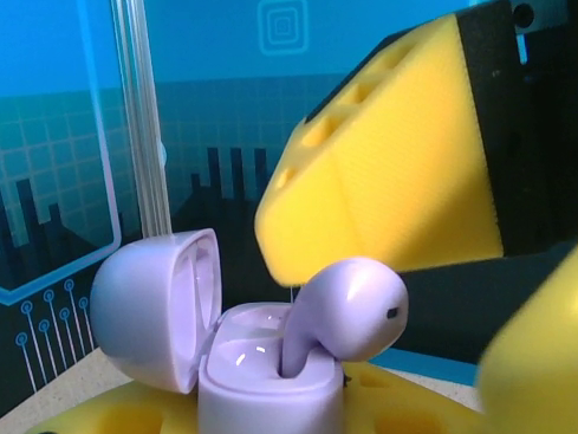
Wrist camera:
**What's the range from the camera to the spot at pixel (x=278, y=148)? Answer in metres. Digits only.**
0.699

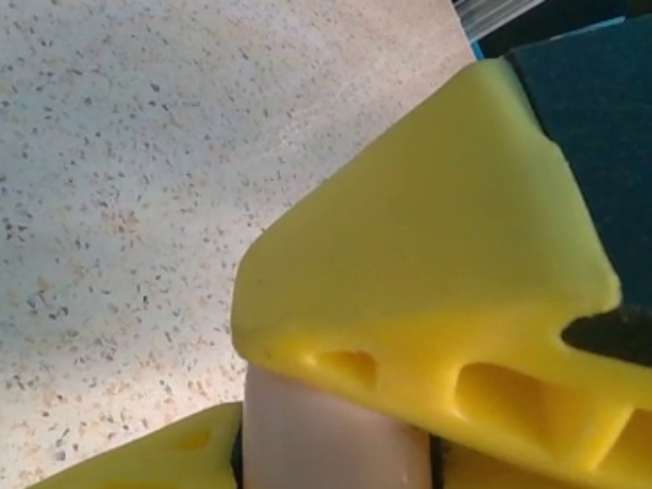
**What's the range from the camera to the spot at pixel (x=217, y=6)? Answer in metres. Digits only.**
0.336

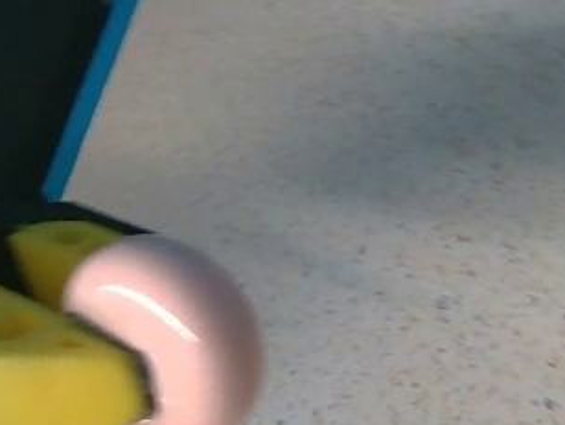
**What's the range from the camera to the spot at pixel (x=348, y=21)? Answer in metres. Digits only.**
0.468

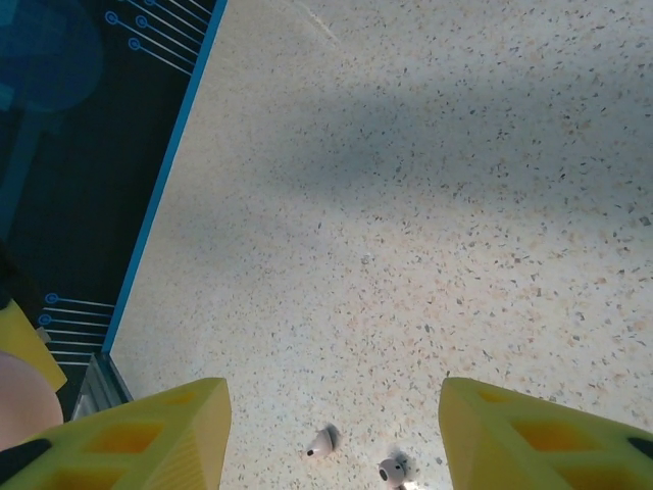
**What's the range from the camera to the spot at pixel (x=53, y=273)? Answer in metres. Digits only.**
0.636

